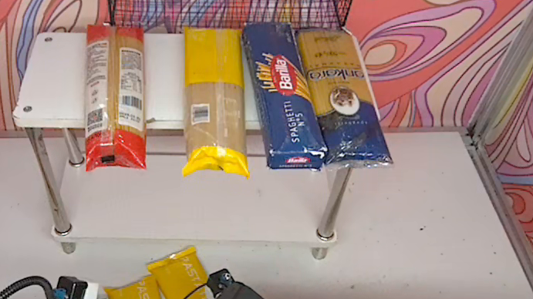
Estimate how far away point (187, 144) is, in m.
0.721
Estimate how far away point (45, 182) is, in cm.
87.8
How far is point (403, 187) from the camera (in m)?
1.151
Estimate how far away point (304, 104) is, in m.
0.739
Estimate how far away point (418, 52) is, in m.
1.141
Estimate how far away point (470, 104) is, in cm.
124.8
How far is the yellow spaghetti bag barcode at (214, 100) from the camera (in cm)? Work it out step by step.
True span ~ 8.2 cm
Edge pixels: (184, 100), (245, 100)
Span in pixels = 245 - 184 = 61 px
Focal length ~ 570 px
Depth = focal length * true span / span in pixels = 570 * 8.2 / 61 = 76.6 cm
